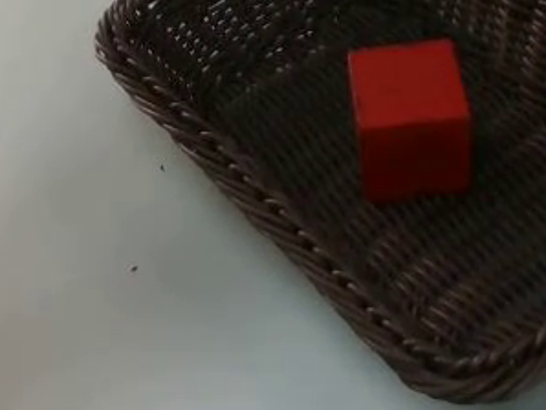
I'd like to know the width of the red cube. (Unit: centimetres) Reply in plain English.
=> The red cube measures 4.9 cm across.
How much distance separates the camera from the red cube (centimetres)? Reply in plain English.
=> As far as I can tell, the red cube is 48.2 cm from the camera.
